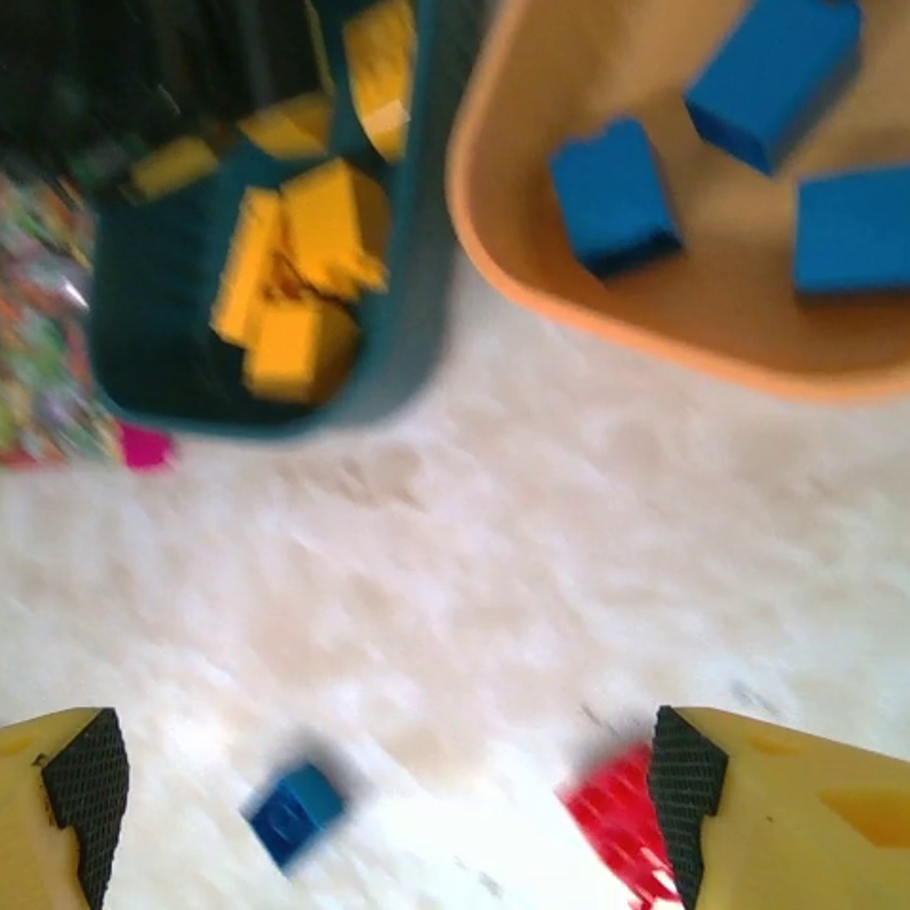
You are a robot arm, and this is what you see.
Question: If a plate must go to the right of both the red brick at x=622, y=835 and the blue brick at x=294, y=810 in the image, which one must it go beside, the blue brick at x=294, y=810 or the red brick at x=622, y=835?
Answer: The red brick.

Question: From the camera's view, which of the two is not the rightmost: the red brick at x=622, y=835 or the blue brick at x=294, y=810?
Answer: The blue brick.

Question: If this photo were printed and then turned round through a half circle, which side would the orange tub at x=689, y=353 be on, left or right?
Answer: Left.

